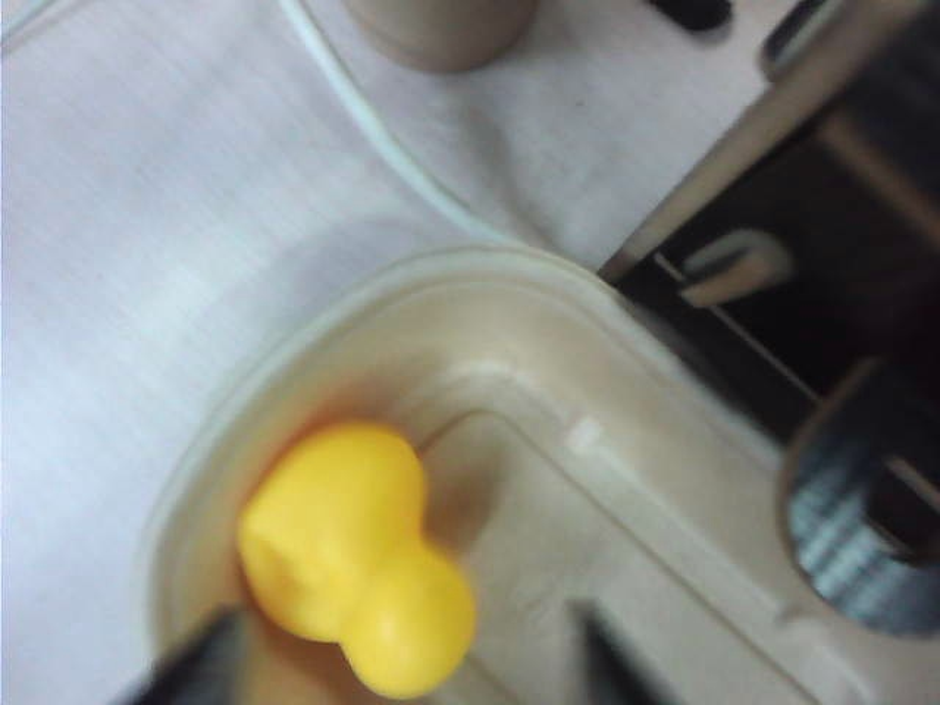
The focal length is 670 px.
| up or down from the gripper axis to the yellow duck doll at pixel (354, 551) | down |
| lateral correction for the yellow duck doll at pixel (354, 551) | left |
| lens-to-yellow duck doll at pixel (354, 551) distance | 13 cm |
